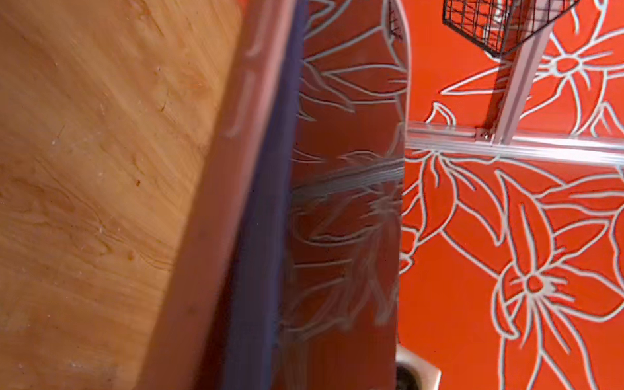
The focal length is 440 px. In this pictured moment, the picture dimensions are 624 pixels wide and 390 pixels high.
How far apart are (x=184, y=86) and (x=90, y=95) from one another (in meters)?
0.132

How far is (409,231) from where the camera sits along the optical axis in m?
0.749

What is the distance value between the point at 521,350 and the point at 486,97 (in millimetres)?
378

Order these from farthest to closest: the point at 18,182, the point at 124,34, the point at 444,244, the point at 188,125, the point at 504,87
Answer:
the point at 444,244
the point at 504,87
the point at 188,125
the point at 124,34
the point at 18,182

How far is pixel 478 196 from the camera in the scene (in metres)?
0.748

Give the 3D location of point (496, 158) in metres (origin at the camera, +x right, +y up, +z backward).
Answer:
(0.336, 0.062, -0.767)

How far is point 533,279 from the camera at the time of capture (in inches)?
26.35

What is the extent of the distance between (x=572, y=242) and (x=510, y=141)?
189 millimetres

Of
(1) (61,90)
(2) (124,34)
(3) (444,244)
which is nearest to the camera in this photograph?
(1) (61,90)

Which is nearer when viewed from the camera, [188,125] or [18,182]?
[18,182]

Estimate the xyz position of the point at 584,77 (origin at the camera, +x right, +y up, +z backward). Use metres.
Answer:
(0.401, 0.161, -0.607)

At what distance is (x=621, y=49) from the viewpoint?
0.550 metres

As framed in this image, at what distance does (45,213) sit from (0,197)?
0.036 metres

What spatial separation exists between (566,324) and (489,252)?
15.6cm

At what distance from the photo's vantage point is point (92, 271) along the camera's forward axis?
0.392 m

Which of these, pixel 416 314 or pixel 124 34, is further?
pixel 416 314

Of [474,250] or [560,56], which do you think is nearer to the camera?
[560,56]

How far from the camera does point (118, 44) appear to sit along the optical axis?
0.404 meters

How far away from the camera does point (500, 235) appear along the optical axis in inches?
27.95

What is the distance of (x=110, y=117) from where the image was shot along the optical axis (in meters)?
0.402

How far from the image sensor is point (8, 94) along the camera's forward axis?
315 mm

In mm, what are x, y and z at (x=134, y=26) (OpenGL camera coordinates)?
(-150, 136, -423)

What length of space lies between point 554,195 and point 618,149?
13.5 cm
